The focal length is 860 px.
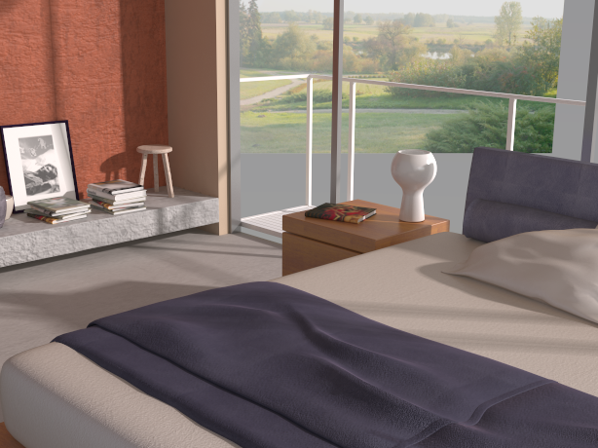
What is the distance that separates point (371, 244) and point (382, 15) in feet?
63.6

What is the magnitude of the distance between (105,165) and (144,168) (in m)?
0.29

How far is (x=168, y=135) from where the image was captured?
6355 millimetres

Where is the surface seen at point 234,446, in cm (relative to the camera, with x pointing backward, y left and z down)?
(-208, 15, 53)

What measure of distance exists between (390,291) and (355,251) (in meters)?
0.85

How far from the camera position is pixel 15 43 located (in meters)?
5.44

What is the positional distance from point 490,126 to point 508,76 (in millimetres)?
1413

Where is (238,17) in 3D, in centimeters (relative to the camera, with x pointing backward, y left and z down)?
(-583, 41, -139)

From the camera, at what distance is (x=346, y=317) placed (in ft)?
9.41

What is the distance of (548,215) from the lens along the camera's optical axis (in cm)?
361

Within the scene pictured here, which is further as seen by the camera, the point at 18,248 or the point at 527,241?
the point at 18,248

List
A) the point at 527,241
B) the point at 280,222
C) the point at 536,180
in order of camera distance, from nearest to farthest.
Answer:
the point at 527,241
the point at 536,180
the point at 280,222

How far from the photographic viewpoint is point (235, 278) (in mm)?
5179

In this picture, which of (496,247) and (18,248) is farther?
(18,248)

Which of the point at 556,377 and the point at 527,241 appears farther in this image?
the point at 527,241

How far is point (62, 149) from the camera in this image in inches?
226

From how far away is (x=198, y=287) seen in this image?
5.00 metres

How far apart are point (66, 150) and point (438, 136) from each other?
60.5ft

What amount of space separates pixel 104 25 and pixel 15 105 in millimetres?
823

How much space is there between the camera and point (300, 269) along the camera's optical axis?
431cm

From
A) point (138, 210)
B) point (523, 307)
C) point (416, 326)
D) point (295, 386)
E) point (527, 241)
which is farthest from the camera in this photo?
point (138, 210)

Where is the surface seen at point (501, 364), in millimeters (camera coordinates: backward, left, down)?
(-2515, -594, 414)

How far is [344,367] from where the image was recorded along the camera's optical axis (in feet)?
7.96
